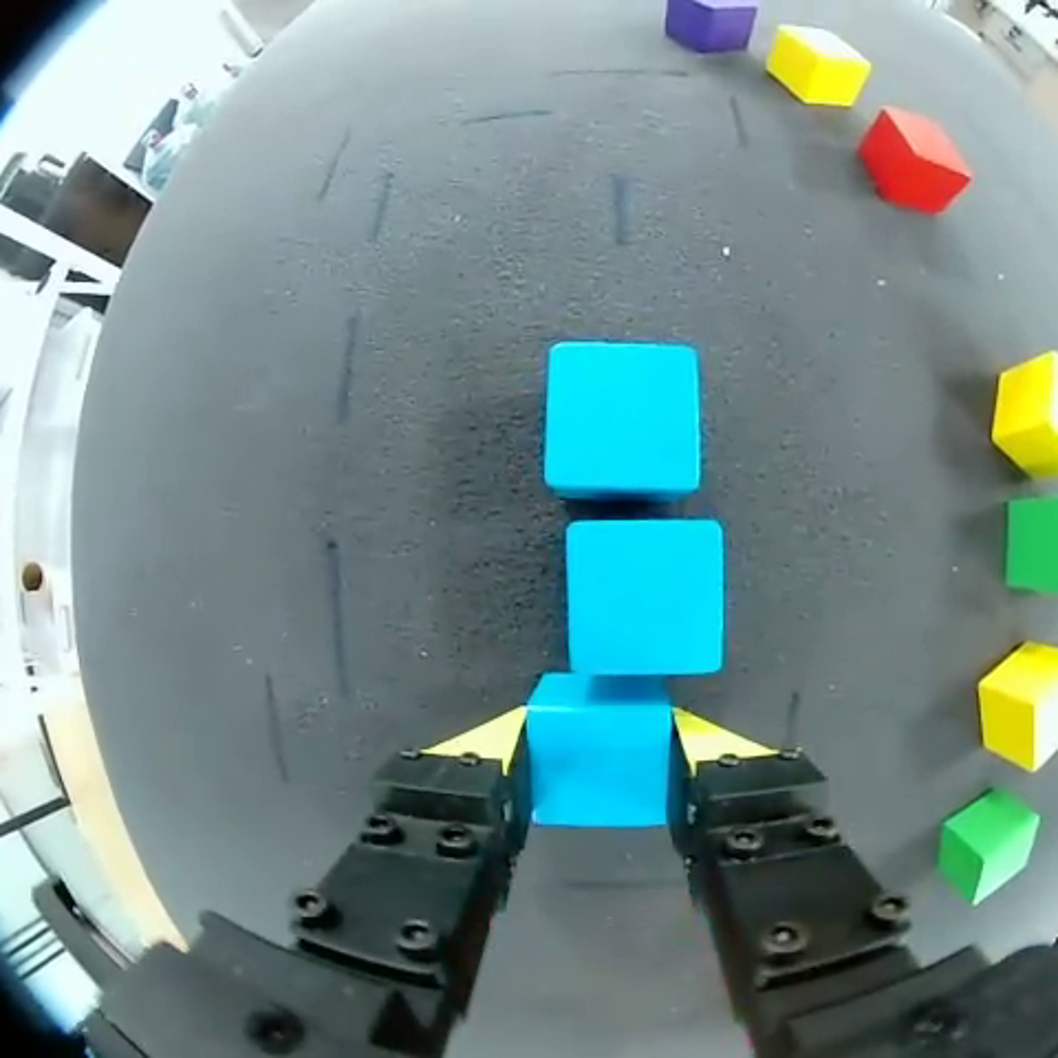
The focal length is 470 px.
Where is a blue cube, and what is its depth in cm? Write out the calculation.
Position in the image: (624, 402)
Edges: (547, 419), (699, 419)
Apparent span = 699 - 547 = 152 px
Physical span ≈ 2.9 cm
Distance = focal length × physical span / apparent span = 470 × 2.9 / 152 = 9.0 cm
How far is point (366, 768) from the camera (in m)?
0.119
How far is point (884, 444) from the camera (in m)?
0.115
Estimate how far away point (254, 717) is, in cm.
12.0
